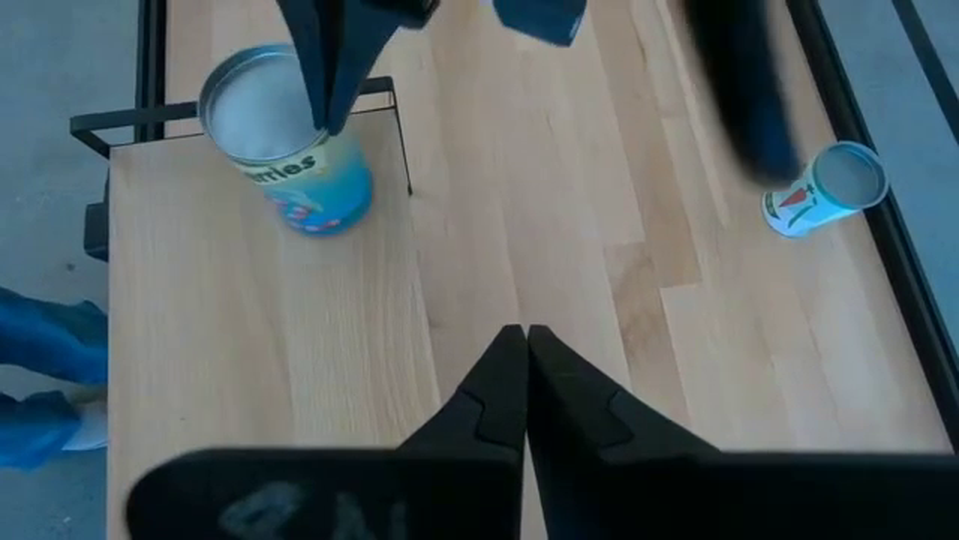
Prompt: If the blue-labelled can at (288,138) gets picked up only if it is not farther from the camera than the white-labelled can at (823,189), does the blue-labelled can at (288,138) get picked up? Format: JSON
Response: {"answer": "yes"}

Prompt: If someone denied that the white-labelled can at (823,189) is farther from the camera than the blue-labelled can at (288,138), would they be right or wrong? Format: JSON
Response: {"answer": "wrong"}

Prompt: In the camera image, which way does the gripper travel when it goes straight from the blue-labelled can at (288,138) over to the white-labelled can at (823,189): right or left? Format: JSON
Response: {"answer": "right"}

Prompt: Along the image's horizontal, which way should someone push the blue-labelled can at (288,138) to move it toward the white-labelled can at (823,189), left or right? Format: JSON
Response: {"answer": "right"}

